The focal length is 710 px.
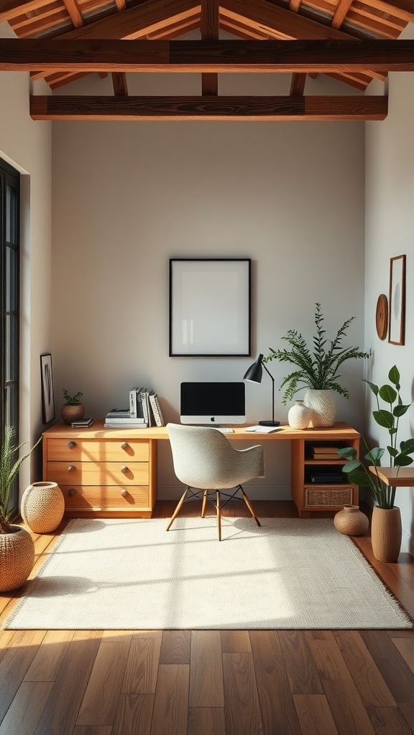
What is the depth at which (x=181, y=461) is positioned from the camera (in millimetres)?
4434

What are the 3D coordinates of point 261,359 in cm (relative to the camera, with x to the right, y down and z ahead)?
(39, -6, 510)

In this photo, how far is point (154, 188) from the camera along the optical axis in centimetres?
543

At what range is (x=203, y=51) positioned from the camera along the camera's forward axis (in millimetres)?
3625

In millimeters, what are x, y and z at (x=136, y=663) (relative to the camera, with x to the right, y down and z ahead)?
(-275, 1151, 2773)

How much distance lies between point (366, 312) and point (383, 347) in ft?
1.92

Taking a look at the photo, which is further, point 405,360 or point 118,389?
point 118,389

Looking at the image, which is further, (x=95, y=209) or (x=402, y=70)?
(x=95, y=209)

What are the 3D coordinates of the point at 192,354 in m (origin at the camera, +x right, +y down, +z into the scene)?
(-0.11, -0.10, 5.46)

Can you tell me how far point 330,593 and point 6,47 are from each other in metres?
3.13

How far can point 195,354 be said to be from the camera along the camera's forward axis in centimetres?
546

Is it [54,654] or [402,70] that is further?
[402,70]

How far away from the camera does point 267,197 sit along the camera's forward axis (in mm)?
5426

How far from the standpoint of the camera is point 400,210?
4.46 meters

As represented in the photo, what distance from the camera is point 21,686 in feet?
8.48

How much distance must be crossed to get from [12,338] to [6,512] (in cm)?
151

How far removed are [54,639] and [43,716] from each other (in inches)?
24.7

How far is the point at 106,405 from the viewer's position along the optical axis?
550cm

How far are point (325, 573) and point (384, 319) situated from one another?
1853 mm

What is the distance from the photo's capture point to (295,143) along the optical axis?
5.41 metres

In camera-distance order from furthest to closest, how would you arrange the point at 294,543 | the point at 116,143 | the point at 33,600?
the point at 116,143, the point at 294,543, the point at 33,600

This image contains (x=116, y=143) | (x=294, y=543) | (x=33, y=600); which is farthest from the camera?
(x=116, y=143)

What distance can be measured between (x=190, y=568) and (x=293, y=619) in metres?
0.83
